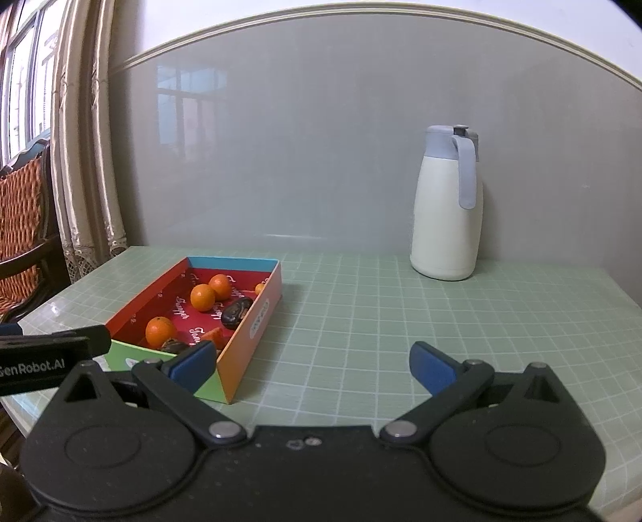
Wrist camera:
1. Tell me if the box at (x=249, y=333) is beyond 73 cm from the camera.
No.
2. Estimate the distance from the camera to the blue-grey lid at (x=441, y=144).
41.3 cm.
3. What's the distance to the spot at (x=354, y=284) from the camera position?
49.5 cm.
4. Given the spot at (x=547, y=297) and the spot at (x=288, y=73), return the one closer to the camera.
The spot at (x=547, y=297).
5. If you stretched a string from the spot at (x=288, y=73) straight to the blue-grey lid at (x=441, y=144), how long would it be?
34.4 cm.
